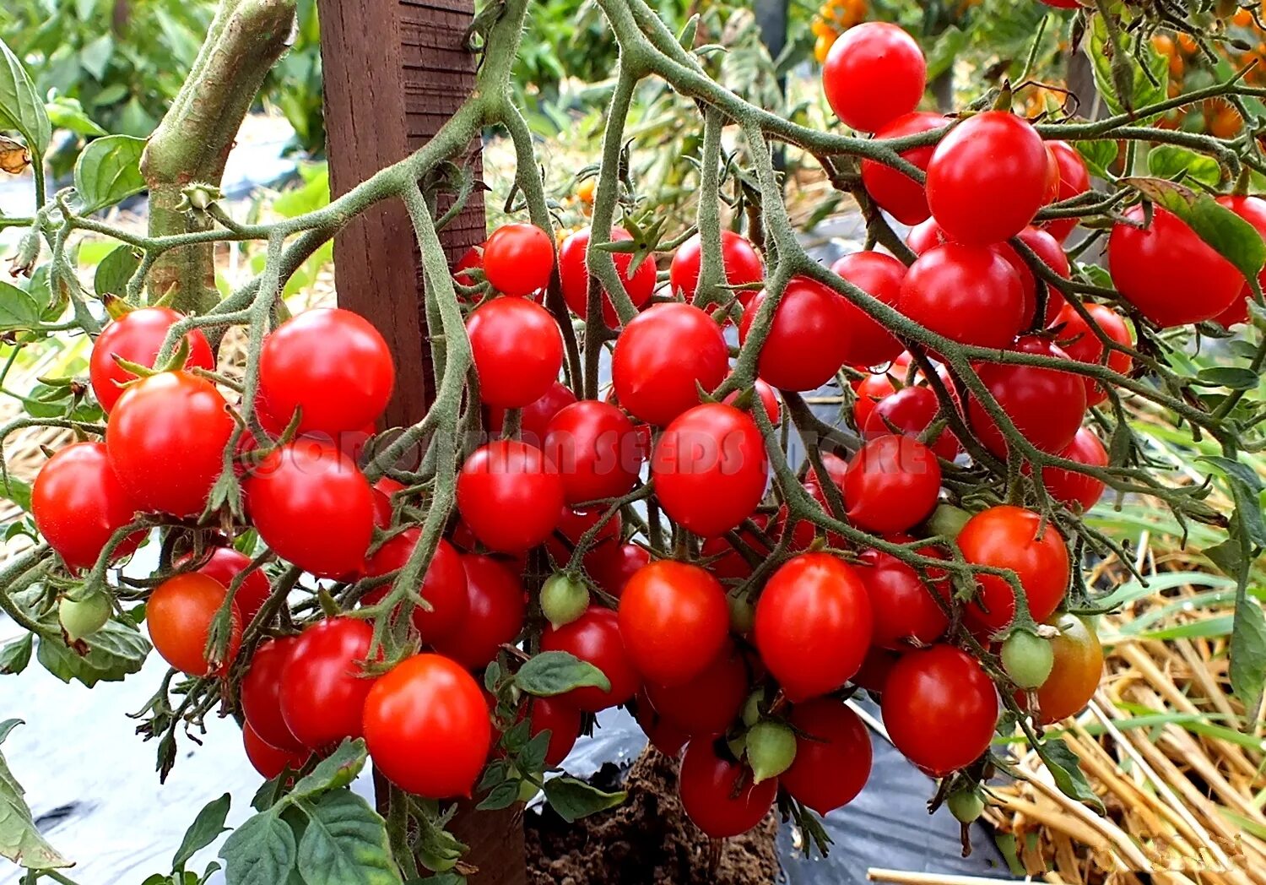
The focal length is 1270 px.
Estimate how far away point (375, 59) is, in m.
0.397
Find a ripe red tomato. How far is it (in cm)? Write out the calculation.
Pixel: (813, 624)
Edge pixels: (805, 699), (820, 553)
Apparent span = √((820 - 805)² + (699 - 553)²) = 147 px
True span ≈ 3.6 cm
Depth = focal length · true span / apparent span = 1270 · 3.6 / 147 = 31.1 cm
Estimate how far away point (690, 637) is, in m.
0.326
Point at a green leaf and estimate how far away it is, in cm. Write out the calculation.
Pixel: (559, 675)
Edge pixels: (516, 675), (605, 675)
Apparent span = 605 - 516 = 89 px
True span ≈ 2.2 cm
Depth = focal length · true span / apparent span = 1270 · 2.2 / 89 = 31.4 cm
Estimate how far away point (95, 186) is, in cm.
42.2
